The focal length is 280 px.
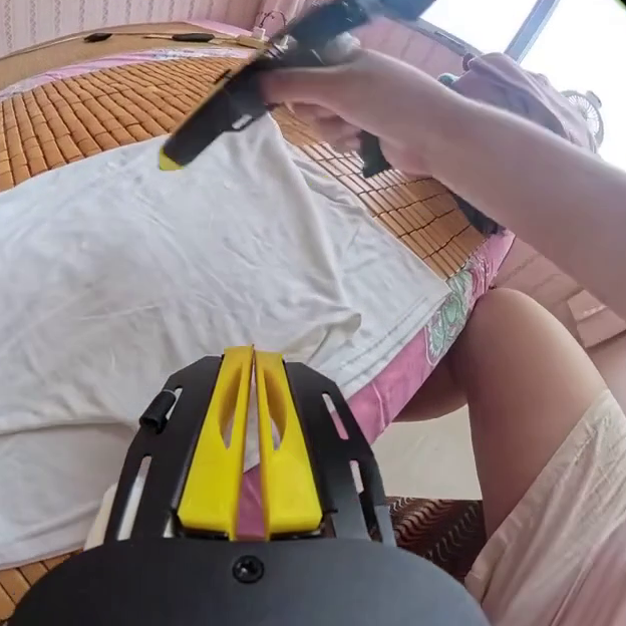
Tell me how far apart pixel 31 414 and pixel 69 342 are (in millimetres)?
63

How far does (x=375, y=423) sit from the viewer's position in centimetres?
25.5

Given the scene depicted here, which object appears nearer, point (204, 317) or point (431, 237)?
point (204, 317)

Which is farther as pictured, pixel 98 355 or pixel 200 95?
pixel 200 95

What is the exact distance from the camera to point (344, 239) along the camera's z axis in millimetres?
329

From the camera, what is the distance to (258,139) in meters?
0.376

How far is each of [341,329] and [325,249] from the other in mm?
95

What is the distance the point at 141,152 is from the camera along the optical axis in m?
0.297

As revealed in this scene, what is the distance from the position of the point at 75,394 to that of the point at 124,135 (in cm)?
38.4

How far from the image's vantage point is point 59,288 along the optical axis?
175mm

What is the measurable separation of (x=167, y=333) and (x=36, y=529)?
0.178m

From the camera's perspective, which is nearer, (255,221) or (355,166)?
(255,221)

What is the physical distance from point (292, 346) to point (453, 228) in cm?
42.3

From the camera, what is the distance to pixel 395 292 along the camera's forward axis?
0.322 m

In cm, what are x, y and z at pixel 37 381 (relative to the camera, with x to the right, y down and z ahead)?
(-19.6, 4.4, 13.4)

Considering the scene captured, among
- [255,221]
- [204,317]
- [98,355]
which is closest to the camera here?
[98,355]

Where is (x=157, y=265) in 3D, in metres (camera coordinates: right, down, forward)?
(-0.135, -0.045, 0.222)

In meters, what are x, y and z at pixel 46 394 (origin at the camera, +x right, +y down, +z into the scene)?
(-0.185, 0.053, 0.134)

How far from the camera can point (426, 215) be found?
46.8 centimetres

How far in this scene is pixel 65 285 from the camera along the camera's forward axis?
178 mm

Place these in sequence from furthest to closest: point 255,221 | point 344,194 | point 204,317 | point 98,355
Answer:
point 344,194 → point 255,221 → point 204,317 → point 98,355

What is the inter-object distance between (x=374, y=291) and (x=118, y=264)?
256 millimetres

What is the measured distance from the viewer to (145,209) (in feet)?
0.820
